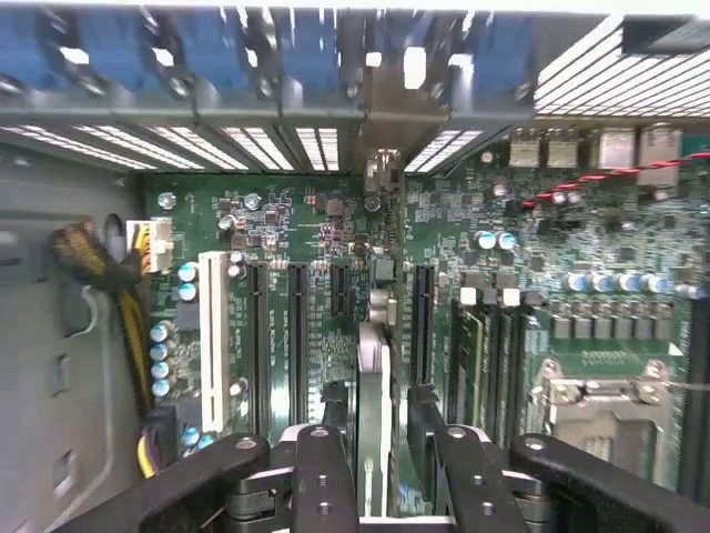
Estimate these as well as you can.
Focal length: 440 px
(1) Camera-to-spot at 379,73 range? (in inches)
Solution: 4.1 in
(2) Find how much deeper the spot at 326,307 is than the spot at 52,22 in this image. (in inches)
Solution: 5.1 in
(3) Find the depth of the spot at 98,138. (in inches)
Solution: 5.1 in
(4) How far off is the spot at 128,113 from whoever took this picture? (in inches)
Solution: 4.1 in
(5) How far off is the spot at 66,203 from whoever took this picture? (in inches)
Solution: 6.4 in
